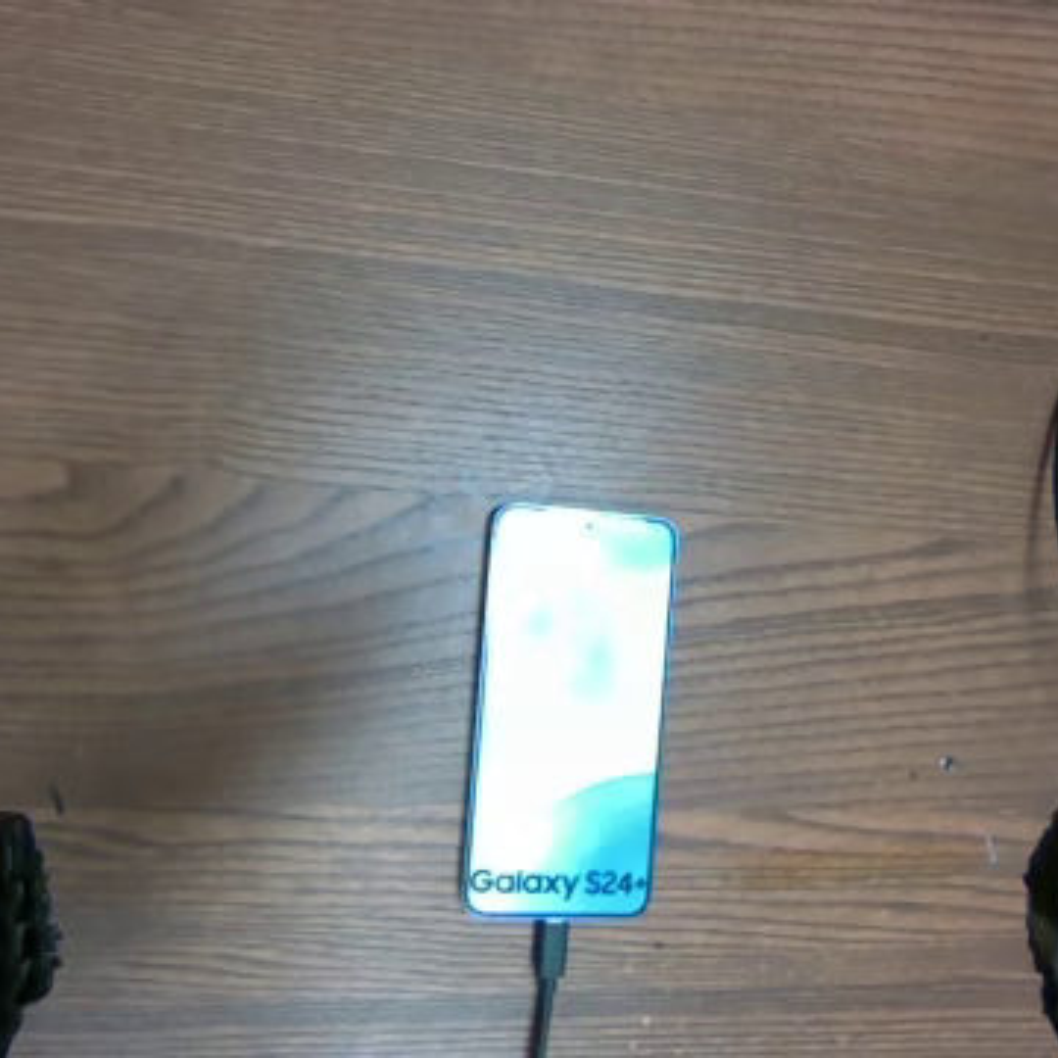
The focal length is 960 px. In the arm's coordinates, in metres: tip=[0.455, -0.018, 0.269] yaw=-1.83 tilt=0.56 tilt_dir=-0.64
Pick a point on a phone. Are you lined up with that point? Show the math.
Phone: pixel (574, 706)
Going straight down, the gripper lands at: (335, 661)
Error right in the image ≈ 0.091 m
Error up in the image ≈ -0.017 m
Image right, in the arm's axes = (cos(yaw), sin(yaw)) = (cos(-1.83), sin(-1.83)) = (-0.256, -0.967)
Image up, in the arm's axes = (-sin(yaw), cos(yaw)) = (0.967, -0.256)
Move = error right × image right + error up × image up = 0.091 × (-0.256, -0.967) + (-0.017) × (0.967, -0.256) = (-0.040, -0.084) m
Goal = tip + move = (0.455, -0.018) + (-0.040, -0.084) = (0.415, -0.102) m
Length of the move = √((-0.040)² + (-0.084)²) = 0.093 m
Lined up (within 0.02 m)? 0.093 ≥ 0.02, so no
